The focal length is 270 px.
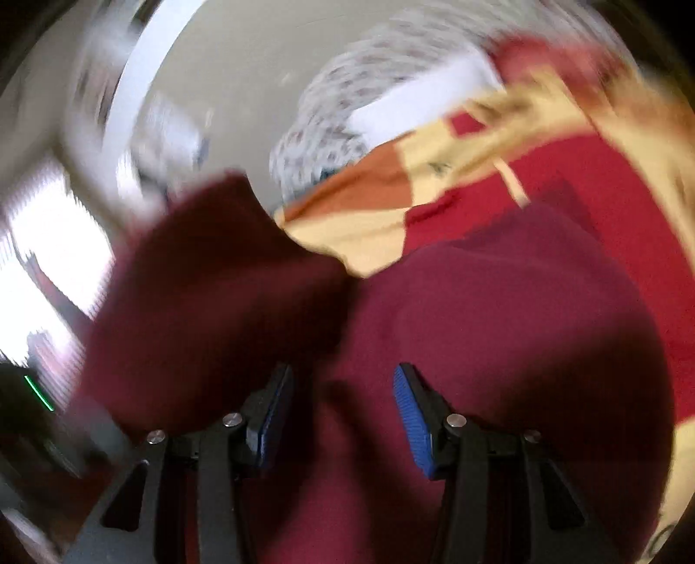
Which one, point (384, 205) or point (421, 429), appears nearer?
point (421, 429)

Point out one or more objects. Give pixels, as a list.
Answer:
- garment (208, 277)

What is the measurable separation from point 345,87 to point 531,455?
2.744 feet

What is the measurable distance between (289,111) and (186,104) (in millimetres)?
616

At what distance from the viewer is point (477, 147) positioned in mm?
240

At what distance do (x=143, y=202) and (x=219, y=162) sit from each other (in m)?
0.949

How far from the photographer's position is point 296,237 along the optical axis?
0.368 m

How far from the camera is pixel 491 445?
0.064 m

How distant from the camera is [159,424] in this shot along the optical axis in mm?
83

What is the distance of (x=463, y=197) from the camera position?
0.247 meters

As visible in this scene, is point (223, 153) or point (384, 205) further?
point (223, 153)

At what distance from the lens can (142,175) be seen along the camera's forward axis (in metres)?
1.328

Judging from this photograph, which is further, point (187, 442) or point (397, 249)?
point (397, 249)

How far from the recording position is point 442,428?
7.2 cm

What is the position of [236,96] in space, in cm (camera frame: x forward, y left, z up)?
(88.7, 48.6, 92.9)

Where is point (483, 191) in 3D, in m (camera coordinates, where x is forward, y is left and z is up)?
(0.222, -0.139, 0.106)

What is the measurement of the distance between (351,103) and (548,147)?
2.054 ft

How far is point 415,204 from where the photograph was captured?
296mm
